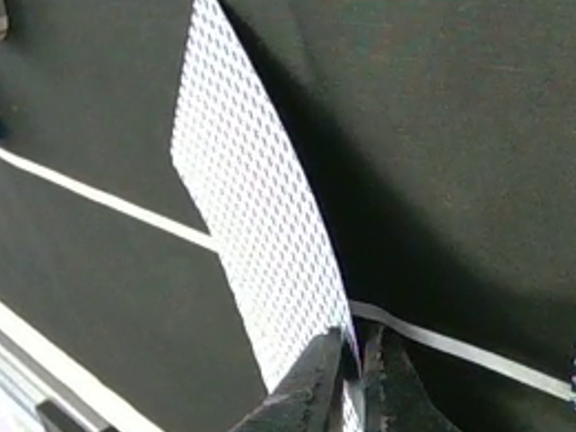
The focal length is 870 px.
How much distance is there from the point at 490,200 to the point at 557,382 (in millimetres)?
33

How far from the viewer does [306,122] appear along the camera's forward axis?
16.0cm

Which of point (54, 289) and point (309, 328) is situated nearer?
point (309, 328)

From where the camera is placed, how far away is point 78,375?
446 mm

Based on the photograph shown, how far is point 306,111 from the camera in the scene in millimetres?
158

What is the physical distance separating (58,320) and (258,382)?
194 millimetres

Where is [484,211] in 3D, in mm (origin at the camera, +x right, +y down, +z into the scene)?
(30, -1, 132)

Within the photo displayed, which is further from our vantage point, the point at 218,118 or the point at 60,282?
the point at 60,282

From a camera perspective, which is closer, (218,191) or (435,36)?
(435,36)

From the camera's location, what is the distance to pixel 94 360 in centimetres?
40.0

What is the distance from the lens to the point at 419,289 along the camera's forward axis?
0.517 feet

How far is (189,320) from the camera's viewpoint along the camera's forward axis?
10.60 inches

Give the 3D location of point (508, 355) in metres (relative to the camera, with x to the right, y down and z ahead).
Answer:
(0.038, 0.024, 0.145)

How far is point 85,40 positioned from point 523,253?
0.449 ft

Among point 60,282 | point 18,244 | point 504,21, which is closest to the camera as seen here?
point 504,21

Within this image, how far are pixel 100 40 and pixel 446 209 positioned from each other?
11.2cm

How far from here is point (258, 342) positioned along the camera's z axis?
204 mm

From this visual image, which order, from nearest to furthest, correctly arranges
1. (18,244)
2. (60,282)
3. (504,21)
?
(504,21) < (60,282) < (18,244)

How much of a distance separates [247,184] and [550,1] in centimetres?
8.6

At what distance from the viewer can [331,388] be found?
0.13 meters

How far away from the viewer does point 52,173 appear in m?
0.30

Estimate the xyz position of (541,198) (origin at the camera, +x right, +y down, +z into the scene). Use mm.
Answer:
(36, -3, 120)

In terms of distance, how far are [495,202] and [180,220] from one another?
0.394 feet
